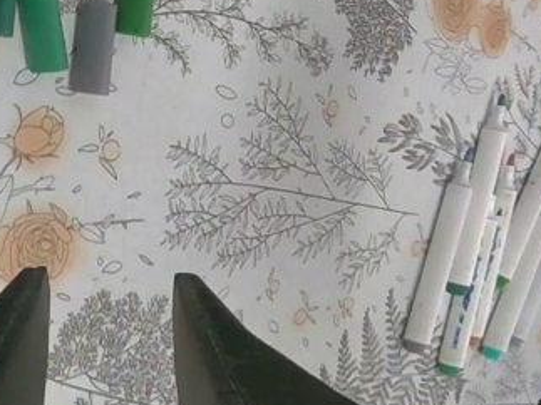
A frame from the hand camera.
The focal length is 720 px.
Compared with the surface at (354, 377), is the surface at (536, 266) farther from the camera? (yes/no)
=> yes
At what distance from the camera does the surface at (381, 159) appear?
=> 36.5 centimetres from the camera.
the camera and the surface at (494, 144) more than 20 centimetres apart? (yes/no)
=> yes
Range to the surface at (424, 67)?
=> 37.4 centimetres.
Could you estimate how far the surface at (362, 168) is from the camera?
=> The camera is 35.5 centimetres from the surface at (362, 168).
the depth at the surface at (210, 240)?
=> Depth: 29.5 centimetres.
